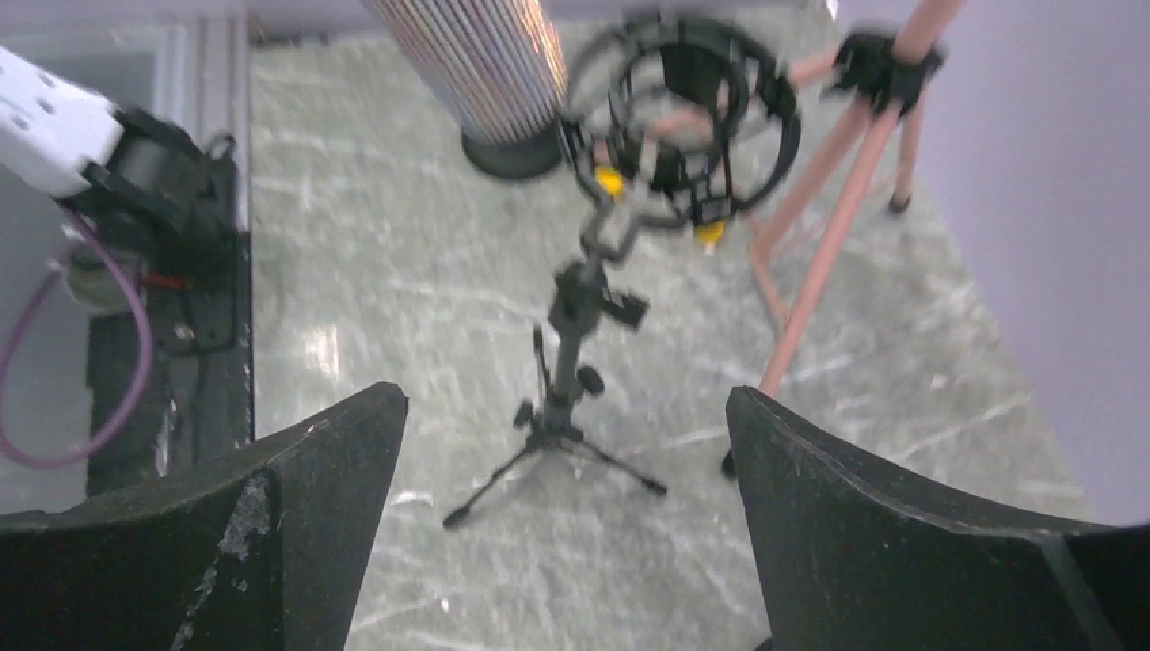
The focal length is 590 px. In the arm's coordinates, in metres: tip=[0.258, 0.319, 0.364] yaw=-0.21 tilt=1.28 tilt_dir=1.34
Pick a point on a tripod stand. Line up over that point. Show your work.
Tripod stand: at (585, 301)
Spot straight below the gripper: (540, 521)
Gap right in the image ≈ 0.010 m
Gap up in the image ≈ 0.051 m
Image right, in the arm's axes = (cos(yaw), sin(yaw)) = (cos(-0.21), sin(-0.21)) = (0.978, -0.208)
Image up, in the arm's axes = (-sin(yaw), cos(yaw)) = (0.208, 0.978)
Move = gap right × image right + gap up × image up = 0.010 × (0.978, -0.208) + 0.051 × (0.208, 0.978) = (0.020, 0.048) m
Goal = tip + move = (0.258, 0.319) + (0.020, 0.048) = (0.278, 0.367) m
Distance to move = √(0.020² + 0.048²) = 0.052 m
Already lined up (within 0.02 m)? 0.052 ≥ 0.02, so no
